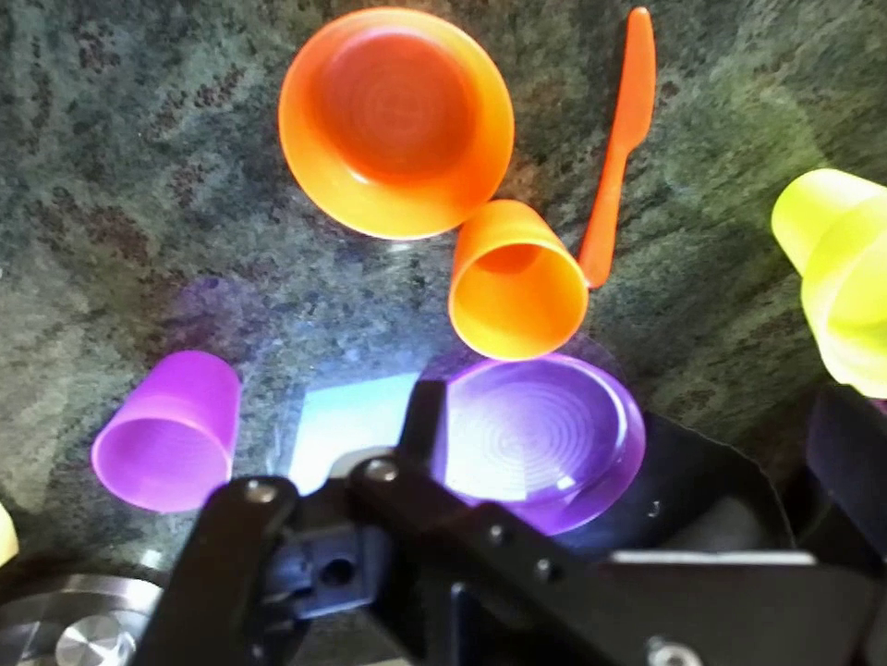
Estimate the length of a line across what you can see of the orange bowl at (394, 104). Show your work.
Physical span ≈ 12.1 cm
Edges: (278, 123), (513, 123)
Span in pixels = 513 - 278 = 235 px
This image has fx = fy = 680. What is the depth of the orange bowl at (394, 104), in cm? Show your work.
Depth = focal length * physical span / span in pixels = 680 * 12.1 / 235 = 35.0 cm
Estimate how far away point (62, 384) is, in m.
0.46
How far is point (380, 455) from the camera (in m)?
0.12
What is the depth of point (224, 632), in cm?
8.0
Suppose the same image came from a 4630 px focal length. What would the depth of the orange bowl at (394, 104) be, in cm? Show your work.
Depth = focal length * physical span / span in pixels = 4630 * 12.1 / 235 = 238.4 cm
